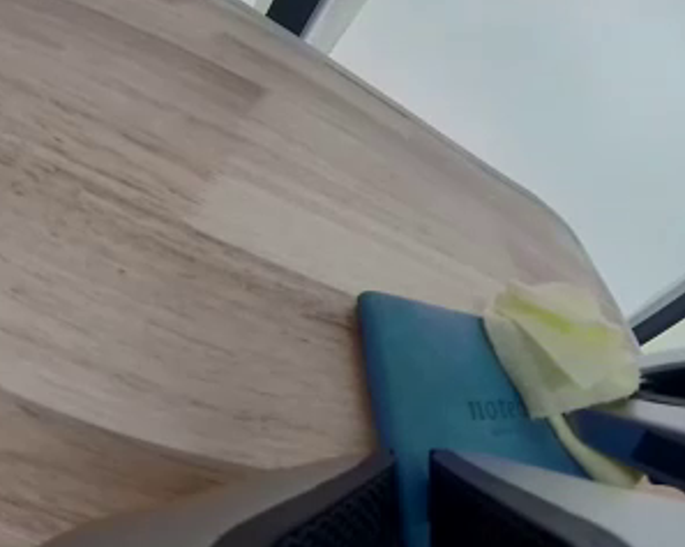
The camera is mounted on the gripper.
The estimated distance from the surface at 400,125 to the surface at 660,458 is 344 millimeters.
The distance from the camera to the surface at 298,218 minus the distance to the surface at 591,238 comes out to -792 millimeters.
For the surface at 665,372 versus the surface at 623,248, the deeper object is the surface at 623,248.
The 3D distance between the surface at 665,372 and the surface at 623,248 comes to 1163 millimeters.
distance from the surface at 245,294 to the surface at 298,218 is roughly 55 millimeters
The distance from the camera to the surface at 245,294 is 126 millimeters.
